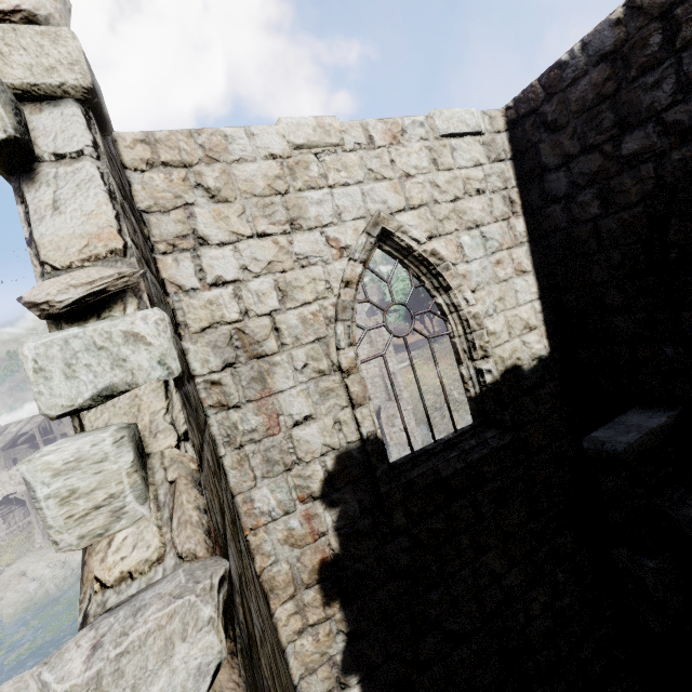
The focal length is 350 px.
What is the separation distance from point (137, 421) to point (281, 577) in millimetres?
2898

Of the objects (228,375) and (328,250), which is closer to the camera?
(228,375)

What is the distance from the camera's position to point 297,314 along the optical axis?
12.6 ft

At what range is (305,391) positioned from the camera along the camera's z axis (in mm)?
3803

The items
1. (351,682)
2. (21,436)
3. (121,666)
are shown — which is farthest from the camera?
(21,436)

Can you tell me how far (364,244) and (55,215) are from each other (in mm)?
2991

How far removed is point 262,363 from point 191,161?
7.16 feet

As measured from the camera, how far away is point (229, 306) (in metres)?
3.57

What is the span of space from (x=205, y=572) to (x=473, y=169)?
544 cm

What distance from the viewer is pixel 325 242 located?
400 centimetres

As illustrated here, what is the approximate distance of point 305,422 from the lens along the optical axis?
12.4 ft

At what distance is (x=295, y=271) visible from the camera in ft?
12.6

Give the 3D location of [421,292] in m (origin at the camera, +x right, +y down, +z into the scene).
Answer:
(9.64, -6.87, 44.41)

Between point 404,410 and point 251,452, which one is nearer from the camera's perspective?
point 251,452

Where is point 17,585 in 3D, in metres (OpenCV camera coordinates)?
(-24.17, 17.64, 25.48)

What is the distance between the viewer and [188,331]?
342 centimetres

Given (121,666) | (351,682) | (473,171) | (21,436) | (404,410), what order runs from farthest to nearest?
1. (21,436)
2. (404,410)
3. (473,171)
4. (351,682)
5. (121,666)

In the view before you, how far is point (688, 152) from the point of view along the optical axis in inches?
139

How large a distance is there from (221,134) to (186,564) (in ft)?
13.0

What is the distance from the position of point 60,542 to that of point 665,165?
18.8ft

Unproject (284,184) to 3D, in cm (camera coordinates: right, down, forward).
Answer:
(-68, -181, 387)

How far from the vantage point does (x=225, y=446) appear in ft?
11.4

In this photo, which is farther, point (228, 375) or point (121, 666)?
point (228, 375)
